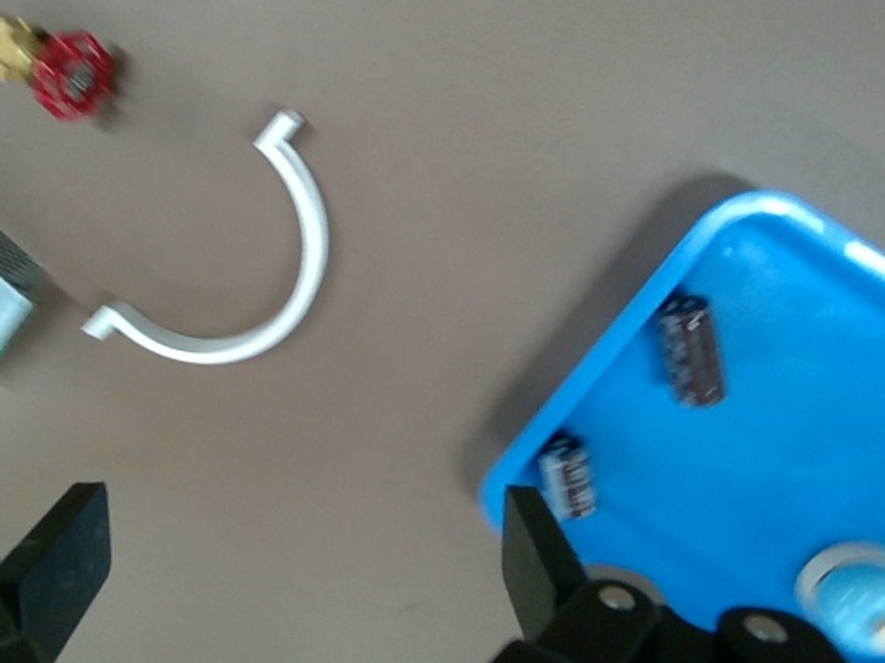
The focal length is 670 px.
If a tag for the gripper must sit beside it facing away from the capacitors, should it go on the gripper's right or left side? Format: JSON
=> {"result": "left"}
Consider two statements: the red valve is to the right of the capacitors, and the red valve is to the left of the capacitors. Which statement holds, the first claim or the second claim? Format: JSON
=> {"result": "the second claim"}
